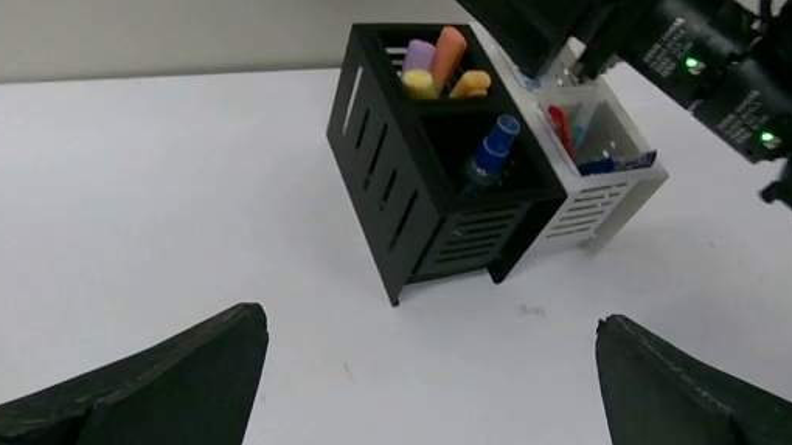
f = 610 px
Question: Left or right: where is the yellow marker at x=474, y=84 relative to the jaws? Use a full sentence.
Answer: With the gripper as reference, the yellow marker at x=474, y=84 sits to the right.

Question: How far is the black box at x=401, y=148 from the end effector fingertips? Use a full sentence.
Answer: The black box at x=401, y=148 is located 12 inches from the end effector's fingertips.

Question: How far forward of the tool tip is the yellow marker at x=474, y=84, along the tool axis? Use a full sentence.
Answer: The approach-axis offset between the TCP and the yellow marker at x=474, y=84 is 12 inches.

